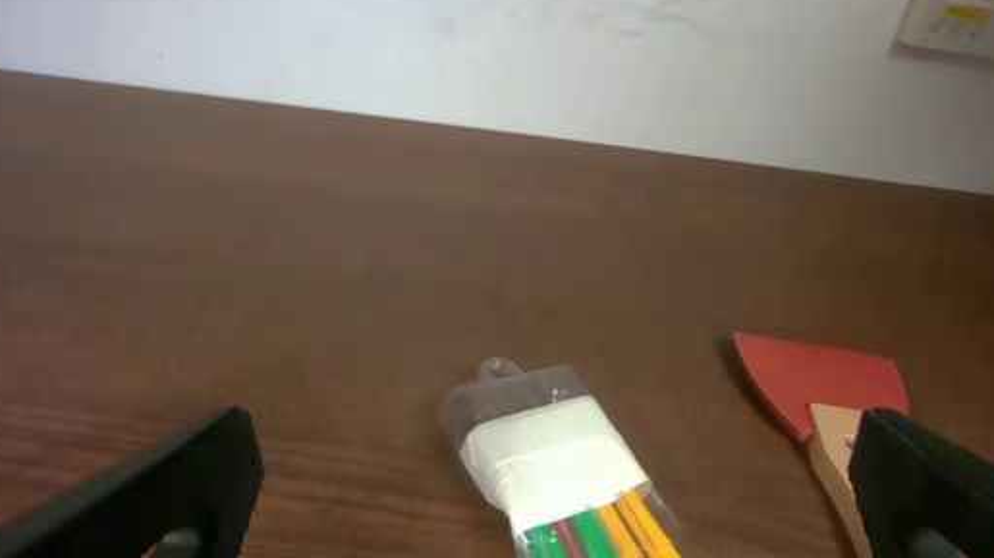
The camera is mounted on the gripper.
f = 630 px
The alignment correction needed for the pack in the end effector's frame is 0.2 cm right and 13.2 cm down.
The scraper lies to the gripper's right.
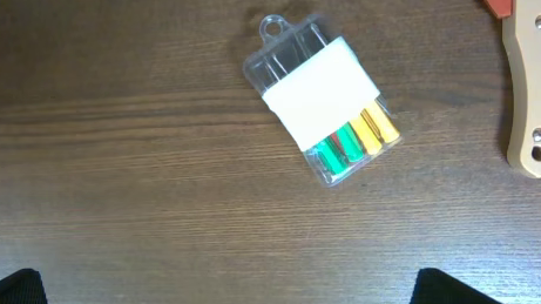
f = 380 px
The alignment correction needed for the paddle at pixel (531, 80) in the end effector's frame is 20.9 cm right and 0.7 cm up.
